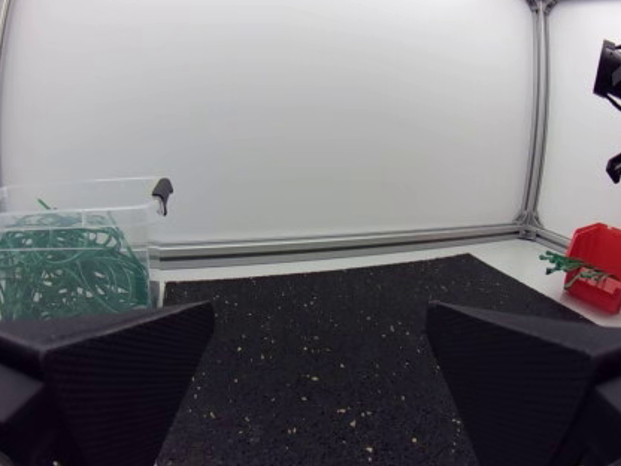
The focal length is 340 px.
> The bin at (57, 253) — depth? Give it in cm.
25.6
> Pixel (208, 253) to the red box at (609, 260), how far? Give it in cm.
85.9
> Tell me which of pixel (157, 392) and pixel (251, 175) sits nearer to the lens.
pixel (157, 392)
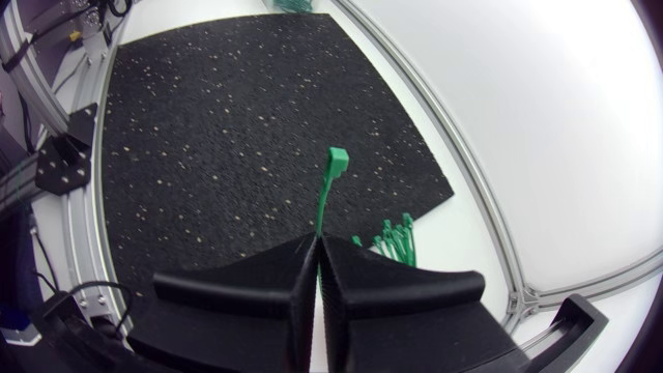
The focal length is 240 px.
> Pixel (192, 168) — depth? Give it in cm.
30.0
> Pixel (510, 287) to pixel (192, 168), how far? Give it in cm.
72.1
> Tell me which of pixel (170, 224) and pixel (443, 179) sits nearer to the lens.
pixel (170, 224)
